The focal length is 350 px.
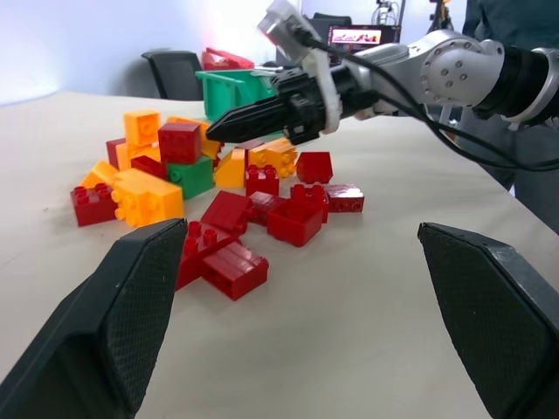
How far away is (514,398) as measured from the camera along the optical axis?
63 millimetres

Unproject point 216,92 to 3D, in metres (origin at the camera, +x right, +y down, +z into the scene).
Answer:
(-0.107, -0.203, 0.587)

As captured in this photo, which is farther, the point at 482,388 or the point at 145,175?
the point at 145,175

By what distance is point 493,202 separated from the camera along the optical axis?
1.081 feet

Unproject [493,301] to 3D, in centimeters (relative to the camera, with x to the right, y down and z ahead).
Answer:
(4.3, 1.8, 6.8)

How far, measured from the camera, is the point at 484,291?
2.80 inches

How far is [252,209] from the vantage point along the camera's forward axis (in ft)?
0.839

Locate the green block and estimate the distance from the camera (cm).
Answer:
[194,175], 29.5 cm

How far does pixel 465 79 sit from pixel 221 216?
22.6 cm

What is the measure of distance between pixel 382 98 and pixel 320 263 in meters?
0.152

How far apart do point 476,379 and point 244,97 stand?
507 mm

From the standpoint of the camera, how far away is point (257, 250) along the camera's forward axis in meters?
0.245

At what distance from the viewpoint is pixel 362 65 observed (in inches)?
10.66

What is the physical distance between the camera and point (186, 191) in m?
0.294

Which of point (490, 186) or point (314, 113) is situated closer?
point (314, 113)

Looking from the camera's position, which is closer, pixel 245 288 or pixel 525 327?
pixel 525 327

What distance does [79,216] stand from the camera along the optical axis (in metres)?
0.253

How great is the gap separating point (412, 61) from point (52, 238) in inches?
12.03
